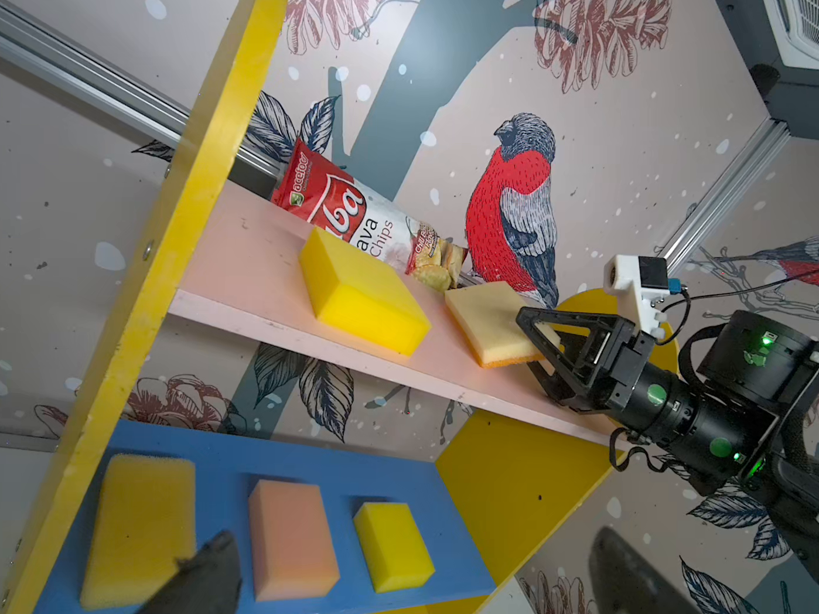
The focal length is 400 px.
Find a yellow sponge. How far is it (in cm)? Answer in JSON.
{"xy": [362, 300], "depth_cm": 23.0}
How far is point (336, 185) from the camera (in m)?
0.425
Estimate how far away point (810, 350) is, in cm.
29.6
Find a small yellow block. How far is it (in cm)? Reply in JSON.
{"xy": [401, 568], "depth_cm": 43.1}
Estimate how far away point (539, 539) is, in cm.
51.4
